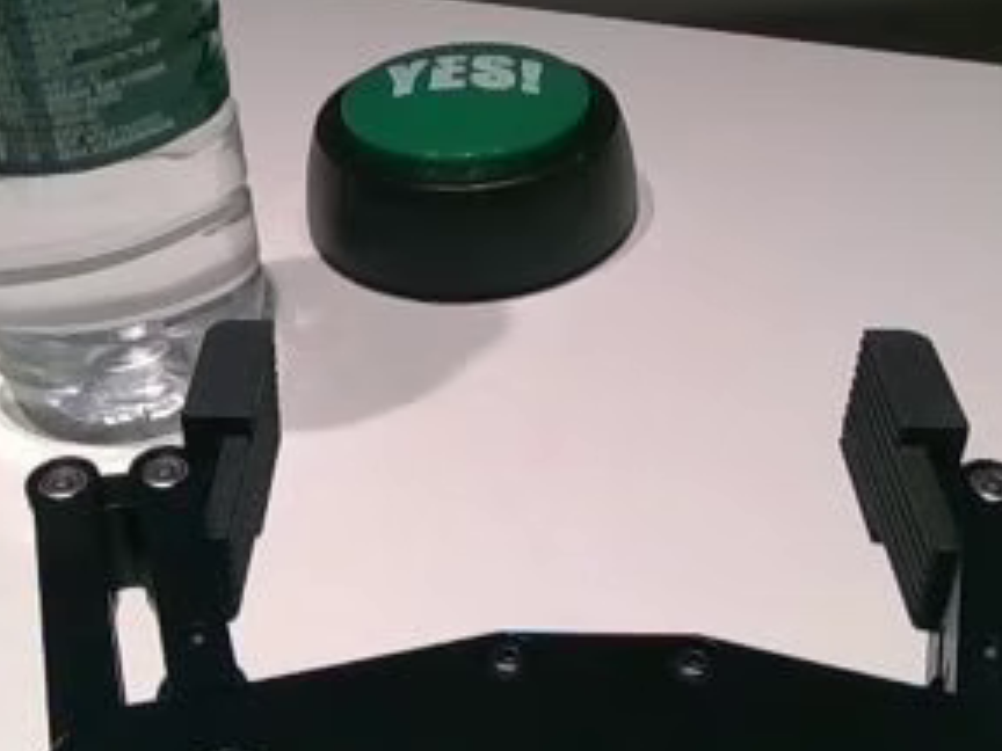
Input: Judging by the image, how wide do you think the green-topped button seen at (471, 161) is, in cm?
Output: 8.1 cm.
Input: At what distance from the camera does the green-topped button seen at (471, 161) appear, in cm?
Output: 32.7 cm.
